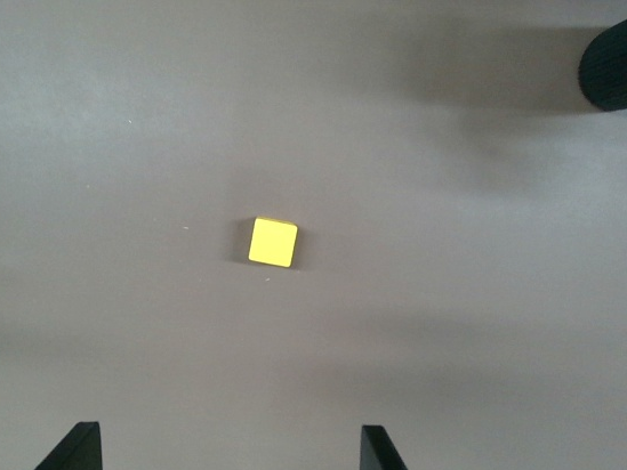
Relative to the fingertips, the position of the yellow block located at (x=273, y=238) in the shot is higher.
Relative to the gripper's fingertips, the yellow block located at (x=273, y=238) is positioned 2.5 cm to the right, 6.1 cm up and 36.2 cm forward.
